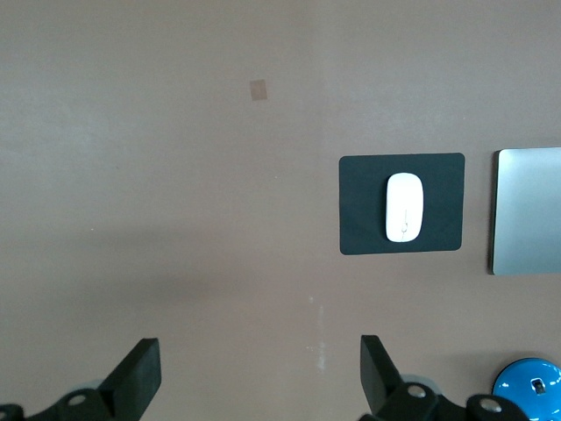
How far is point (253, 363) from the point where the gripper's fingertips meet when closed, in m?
0.47

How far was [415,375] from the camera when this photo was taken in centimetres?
59.8

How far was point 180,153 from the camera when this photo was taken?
0.53m

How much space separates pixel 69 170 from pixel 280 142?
335 mm

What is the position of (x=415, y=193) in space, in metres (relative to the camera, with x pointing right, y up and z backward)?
(0.210, 0.033, -0.540)

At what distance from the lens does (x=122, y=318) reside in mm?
567

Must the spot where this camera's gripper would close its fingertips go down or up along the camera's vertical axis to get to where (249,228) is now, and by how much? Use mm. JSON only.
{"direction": "up", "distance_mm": 39}

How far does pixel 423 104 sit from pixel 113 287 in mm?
582

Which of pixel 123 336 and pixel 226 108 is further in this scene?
pixel 123 336

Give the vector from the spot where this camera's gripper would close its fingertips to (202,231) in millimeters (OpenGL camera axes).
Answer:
(-120, 35, -386)

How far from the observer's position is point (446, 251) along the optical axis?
56.8 cm

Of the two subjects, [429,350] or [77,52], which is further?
[429,350]

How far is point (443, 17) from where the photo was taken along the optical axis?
1.691 feet

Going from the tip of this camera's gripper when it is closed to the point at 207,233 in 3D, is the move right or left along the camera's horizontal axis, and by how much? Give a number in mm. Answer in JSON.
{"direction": "left", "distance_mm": 113}

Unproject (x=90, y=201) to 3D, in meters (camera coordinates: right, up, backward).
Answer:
(-0.307, 0.021, -0.538)

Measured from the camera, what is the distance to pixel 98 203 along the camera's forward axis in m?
0.54

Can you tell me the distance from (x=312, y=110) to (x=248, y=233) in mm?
219

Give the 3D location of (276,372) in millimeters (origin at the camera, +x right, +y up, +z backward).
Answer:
(-12, -275, -589)

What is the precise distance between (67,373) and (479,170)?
2.535 ft

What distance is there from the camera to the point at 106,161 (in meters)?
0.53

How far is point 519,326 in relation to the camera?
0.59 meters

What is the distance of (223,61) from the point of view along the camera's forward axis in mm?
514

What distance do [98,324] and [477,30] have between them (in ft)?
2.53

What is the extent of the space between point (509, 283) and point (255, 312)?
0.44m

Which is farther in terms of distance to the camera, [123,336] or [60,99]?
[123,336]
